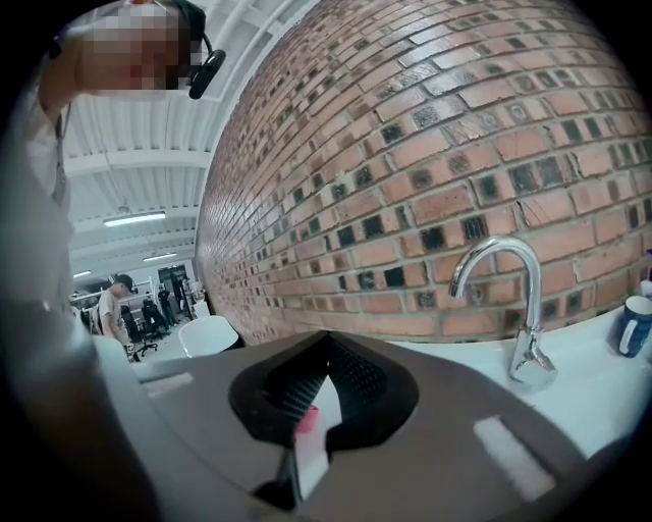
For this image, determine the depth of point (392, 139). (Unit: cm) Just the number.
26.8
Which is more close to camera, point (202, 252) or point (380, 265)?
point (380, 265)
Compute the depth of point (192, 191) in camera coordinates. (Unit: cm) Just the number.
232.8
